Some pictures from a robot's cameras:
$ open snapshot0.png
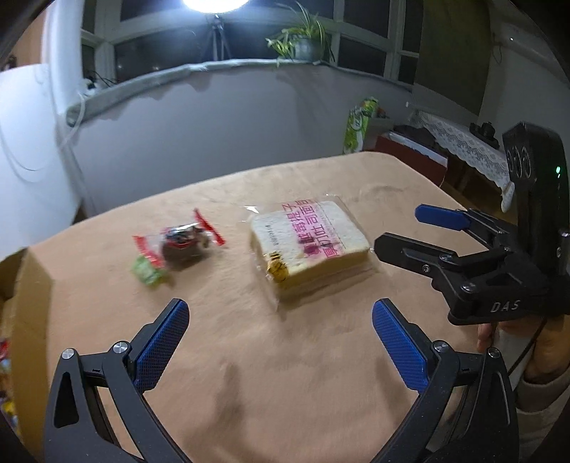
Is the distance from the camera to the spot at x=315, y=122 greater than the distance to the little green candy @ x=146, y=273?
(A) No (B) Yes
B
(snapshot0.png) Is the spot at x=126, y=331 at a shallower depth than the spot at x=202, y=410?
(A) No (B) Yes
A
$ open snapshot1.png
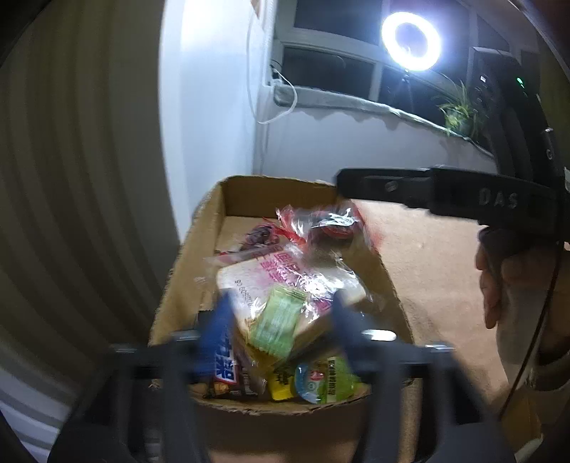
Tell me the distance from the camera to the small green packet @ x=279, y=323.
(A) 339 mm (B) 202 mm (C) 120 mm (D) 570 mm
C
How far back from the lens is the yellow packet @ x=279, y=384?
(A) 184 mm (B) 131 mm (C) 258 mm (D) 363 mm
B
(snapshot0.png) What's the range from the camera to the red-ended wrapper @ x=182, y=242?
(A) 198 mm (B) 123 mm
A
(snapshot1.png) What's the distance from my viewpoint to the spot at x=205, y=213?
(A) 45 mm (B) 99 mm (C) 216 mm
C
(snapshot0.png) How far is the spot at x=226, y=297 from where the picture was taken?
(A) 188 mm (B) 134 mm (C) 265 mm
A
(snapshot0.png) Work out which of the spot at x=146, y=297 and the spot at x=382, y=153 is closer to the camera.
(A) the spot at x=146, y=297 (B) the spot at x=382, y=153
A
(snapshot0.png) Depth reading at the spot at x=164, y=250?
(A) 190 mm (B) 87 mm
A
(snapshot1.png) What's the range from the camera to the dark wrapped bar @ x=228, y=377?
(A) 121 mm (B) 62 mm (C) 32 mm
A
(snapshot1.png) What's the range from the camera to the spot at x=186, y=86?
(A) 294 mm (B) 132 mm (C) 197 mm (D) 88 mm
B
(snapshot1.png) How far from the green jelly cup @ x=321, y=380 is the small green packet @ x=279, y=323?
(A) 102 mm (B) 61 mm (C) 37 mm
B
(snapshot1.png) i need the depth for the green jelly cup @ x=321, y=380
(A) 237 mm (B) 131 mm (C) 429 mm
B
